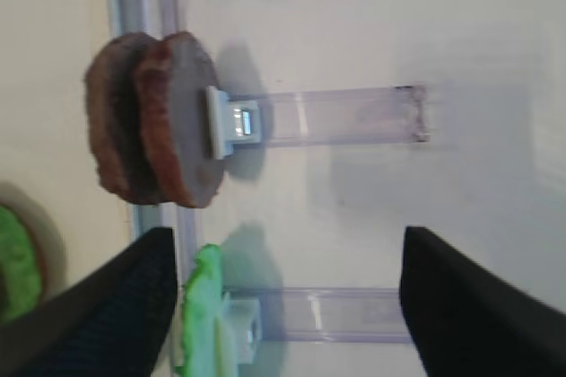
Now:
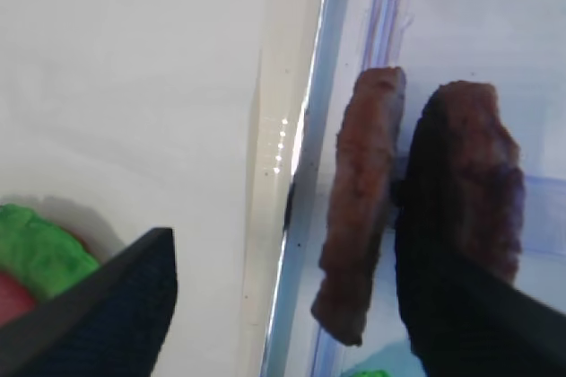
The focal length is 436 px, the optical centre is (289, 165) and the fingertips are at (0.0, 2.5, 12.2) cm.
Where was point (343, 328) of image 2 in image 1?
[113, 185]
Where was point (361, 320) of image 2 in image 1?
[124, 180]
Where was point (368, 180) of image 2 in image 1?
[96, 93]
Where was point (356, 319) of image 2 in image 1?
[117, 178]
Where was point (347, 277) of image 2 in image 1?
[101, 153]
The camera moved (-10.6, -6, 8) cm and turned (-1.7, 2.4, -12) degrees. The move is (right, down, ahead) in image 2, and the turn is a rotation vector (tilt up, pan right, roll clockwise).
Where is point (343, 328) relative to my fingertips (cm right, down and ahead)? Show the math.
Match in image 1: (113, 185)
Lens distortion: small
Corrected for the turn = (113, 185) rotated by (1.7, -2.4, 12) degrees = (92, 133)
Shift in x = 92 - 343 = -251 px
Pixels from centre = 92 - 289 = -197 px
Depth = (focal length × move right - pixels from centre × move ahead) / shift = (436 × (-10.6) - (-197) × 8) / (-251) = (-4621.6 - (-1576)) / (-251) = -3045.6 / (-251) = 12.1 cm
Right of the camera = (x - centre x) × depth / focal length = (343 - 289) × 12.1 / 436 = 1.5 cm
Down from the camera = (y - centre y) × depth / focal length = (328 - 165) × 12.1 / 436 = 4.5 cm
Offset = (right, down, depth) - fingertips = (1.5, 4.5, 12.1) - (0.0, 2.5, 12.2) = (1.5, 2.0, -0.1) cm
If I closed now, would that point be between the fingertips? maybe
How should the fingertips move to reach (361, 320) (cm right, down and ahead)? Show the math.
Match in image 1: (124, 180)
Lens distortion: small
Corrected for the turn = (124, 180) rotated by (1.7, -2.4, 12) degrees = (105, 130)
Shift in x = 105 - 361 = -256 px
Pixels from centre = 105 - 289 = -184 px
Depth = (focal length × move right - pixels from centre × move ahead) / shift = (436 × (-10.6) - (-184) × 8) / (-256) = (-4621.6 - (-1472)) / (-256) = -3149.6 / (-256) = 12.3 cm
Right of the camera = (x - centre x) × depth / focal length = (361 - 289) × 12.3 / 436 = 2.0 cm
Down from the camera = (y - centre y) × depth / focal length = (320 - 165) × 12.3 / 436 = 4.4 cm
Offset = (right, down, depth) - fingertips = (2.0, 4.4, 12.3) - (0.0, 2.5, 12.2) = (2.0, 1.9, 0.1) cm
If I closed now, would that point be between the fingertips? maybe
